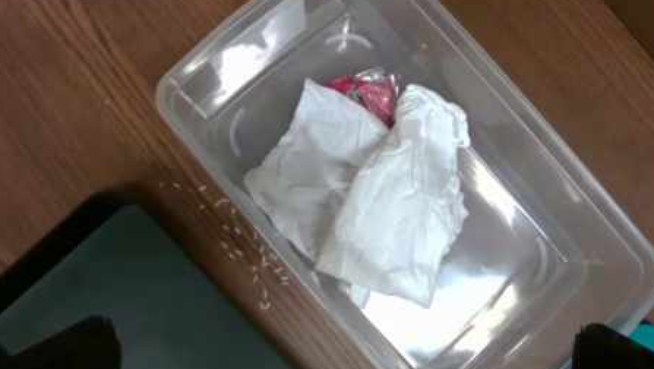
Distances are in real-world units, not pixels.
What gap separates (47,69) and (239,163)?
17.8 cm

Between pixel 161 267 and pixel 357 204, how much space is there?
6.69 inches

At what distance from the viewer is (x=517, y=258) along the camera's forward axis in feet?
1.309

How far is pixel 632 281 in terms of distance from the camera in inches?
12.51

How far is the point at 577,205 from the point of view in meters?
0.338

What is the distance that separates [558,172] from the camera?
32.8 centimetres

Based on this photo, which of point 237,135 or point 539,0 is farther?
point 539,0

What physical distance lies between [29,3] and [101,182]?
6.51 inches

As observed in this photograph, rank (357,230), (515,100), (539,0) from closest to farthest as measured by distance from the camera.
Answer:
(515,100) < (357,230) < (539,0)

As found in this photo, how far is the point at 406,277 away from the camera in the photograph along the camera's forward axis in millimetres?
344

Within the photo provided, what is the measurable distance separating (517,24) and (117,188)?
1.232 ft

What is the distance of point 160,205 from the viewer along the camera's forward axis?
395 mm

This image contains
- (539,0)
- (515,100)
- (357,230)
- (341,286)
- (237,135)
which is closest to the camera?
(515,100)

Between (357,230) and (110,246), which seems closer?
(357,230)

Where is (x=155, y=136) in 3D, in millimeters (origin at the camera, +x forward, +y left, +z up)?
(399, 141, 40)

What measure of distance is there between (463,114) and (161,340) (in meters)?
0.297

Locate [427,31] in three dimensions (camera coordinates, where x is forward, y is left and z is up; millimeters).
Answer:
(339, -73, 111)

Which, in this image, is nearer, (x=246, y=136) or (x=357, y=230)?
(x=357, y=230)

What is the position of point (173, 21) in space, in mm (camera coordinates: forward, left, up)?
(409, 131, 140)

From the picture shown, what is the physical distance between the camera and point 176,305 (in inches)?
15.20

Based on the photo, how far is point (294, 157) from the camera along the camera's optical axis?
38.1cm

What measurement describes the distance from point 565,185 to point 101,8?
1.311 ft

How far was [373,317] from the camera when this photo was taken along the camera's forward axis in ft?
1.280
